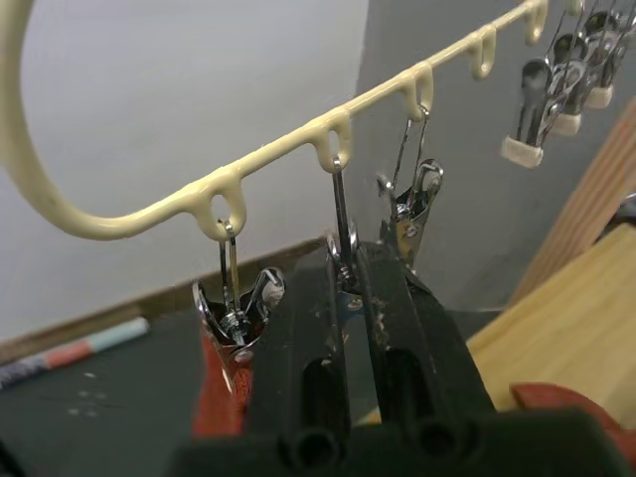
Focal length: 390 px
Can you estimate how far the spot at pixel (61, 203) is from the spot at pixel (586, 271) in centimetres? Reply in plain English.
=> The 3D distance between the spot at pixel (586, 271) and the spot at pixel (61, 203) comes to 49.0 centimeters.
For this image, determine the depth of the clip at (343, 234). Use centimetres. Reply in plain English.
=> The clip at (343, 234) appears at a camera distance of 11.1 centimeters.
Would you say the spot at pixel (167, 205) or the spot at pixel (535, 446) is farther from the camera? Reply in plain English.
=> Comparing how far the spot at pixel (167, 205) and the spot at pixel (535, 446) are from the camera, the farther is the spot at pixel (167, 205).
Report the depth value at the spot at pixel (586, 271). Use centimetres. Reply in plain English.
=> The spot at pixel (586, 271) appears at a camera distance of 42.7 centimeters.
